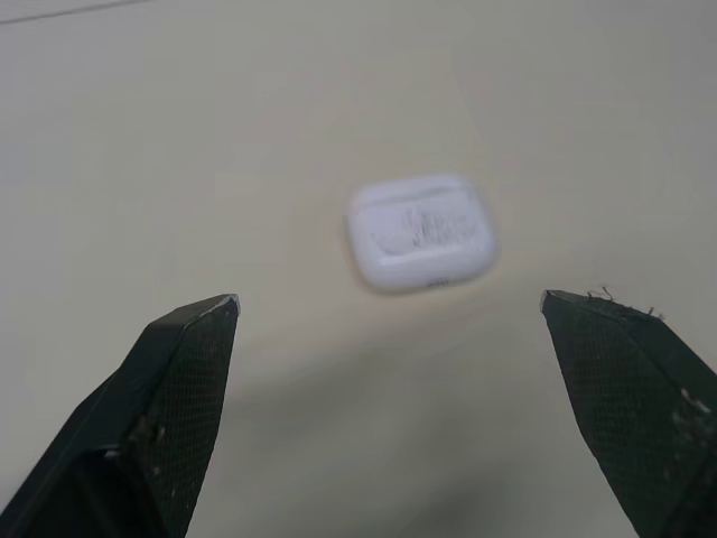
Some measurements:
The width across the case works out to 5.4cm.
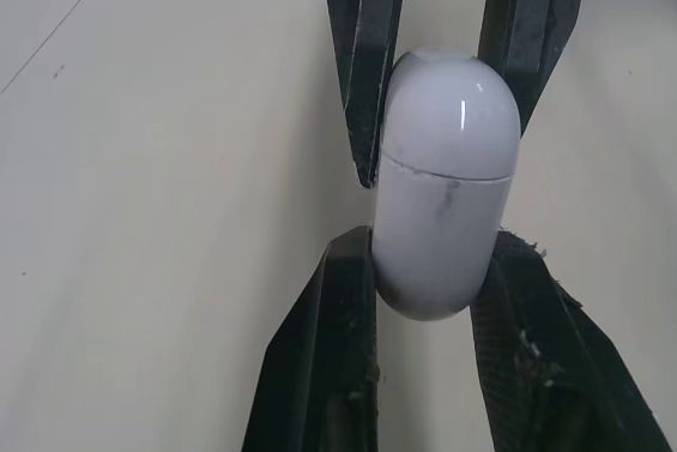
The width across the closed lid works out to 2.0cm.
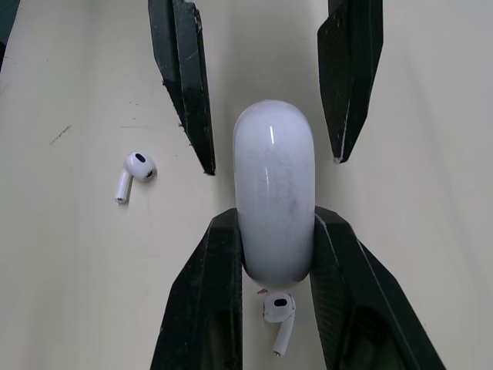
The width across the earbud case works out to 2.1cm.
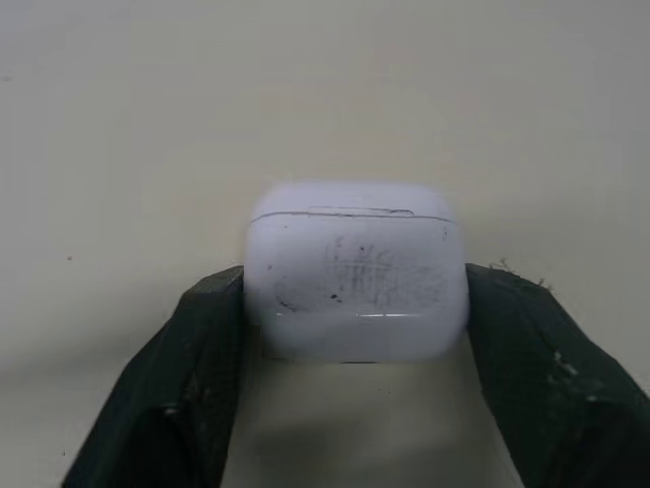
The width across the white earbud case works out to 5.0cm.
